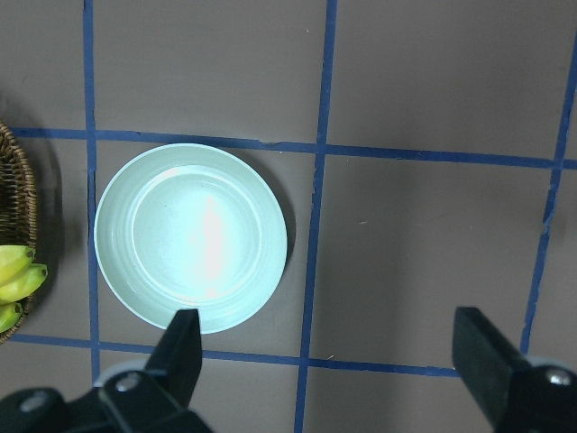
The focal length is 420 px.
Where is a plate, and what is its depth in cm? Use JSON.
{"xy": [191, 229], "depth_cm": 44.2}
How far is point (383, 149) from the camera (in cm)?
42.5
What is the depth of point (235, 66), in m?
0.416
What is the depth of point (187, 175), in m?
0.429
